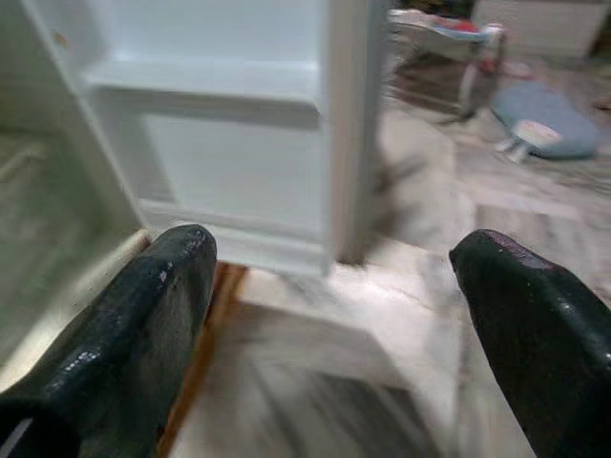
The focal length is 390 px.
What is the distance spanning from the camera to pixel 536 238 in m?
1.123

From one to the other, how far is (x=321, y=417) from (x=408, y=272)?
0.432m

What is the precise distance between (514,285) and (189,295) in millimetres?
67

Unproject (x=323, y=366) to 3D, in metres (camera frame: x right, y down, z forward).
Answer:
(0.041, 0.316, 0.869)

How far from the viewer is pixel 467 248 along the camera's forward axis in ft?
0.321

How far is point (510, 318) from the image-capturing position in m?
0.078

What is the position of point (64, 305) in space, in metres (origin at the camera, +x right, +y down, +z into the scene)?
(-0.350, 0.114, 0.555)

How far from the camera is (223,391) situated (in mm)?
843

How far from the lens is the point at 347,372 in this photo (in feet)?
2.825

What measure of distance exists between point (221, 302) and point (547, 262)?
2.920 feet

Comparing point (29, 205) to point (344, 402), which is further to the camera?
point (344, 402)

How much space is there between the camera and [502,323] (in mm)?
81

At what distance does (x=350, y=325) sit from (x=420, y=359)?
0.573 feet

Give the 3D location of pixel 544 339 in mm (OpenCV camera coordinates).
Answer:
(43, 20, 68)

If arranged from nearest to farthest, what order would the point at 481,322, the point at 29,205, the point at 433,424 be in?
the point at 481,322, the point at 29,205, the point at 433,424

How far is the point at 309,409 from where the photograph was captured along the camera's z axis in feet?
2.700

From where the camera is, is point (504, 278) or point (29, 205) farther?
point (29, 205)

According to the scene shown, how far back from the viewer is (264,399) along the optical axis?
834 mm

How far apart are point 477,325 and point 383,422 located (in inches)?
32.48

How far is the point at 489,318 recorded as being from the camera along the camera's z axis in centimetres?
8.7

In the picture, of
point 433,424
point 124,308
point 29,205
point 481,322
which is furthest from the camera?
point 433,424

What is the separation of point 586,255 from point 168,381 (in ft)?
4.270

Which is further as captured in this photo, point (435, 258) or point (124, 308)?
point (435, 258)
